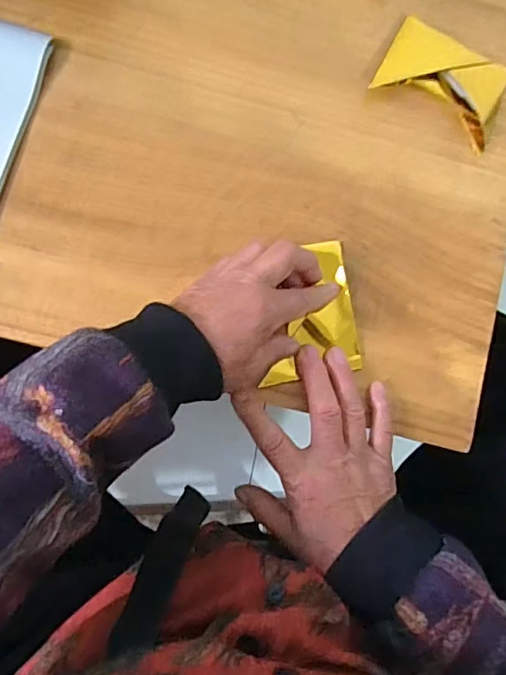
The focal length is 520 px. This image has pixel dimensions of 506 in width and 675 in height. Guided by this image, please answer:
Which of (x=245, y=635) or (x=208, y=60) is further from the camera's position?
(x=208, y=60)

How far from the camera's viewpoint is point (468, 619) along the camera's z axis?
0.29 metres

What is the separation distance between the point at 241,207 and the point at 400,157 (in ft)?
0.43

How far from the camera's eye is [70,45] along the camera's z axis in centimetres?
38.2

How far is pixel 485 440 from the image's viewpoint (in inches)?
17.87

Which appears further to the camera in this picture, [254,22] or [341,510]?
[254,22]

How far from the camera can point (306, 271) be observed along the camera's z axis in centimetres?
36.4

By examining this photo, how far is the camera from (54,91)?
1.233ft

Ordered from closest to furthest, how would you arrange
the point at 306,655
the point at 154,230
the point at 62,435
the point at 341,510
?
1. the point at 62,435
2. the point at 306,655
3. the point at 341,510
4. the point at 154,230

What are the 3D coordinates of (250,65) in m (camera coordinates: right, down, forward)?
(-0.002, -0.209, 0.399)

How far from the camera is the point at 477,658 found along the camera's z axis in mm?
284

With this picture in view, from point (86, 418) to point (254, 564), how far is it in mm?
152

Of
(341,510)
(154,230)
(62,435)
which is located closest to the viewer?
(62,435)

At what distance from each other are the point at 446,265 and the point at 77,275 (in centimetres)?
27.1

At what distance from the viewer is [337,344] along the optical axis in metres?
0.38

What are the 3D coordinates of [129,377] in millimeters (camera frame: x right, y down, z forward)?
(-65, 21, 277)

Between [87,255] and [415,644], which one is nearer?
[415,644]

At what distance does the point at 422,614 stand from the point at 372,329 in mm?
185

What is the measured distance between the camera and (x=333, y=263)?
38.6cm

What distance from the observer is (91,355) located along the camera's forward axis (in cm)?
27.4

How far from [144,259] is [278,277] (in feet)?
0.33

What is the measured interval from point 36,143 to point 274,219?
17.8cm

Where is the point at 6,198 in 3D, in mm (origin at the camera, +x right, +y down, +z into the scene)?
(-172, -97, 366)
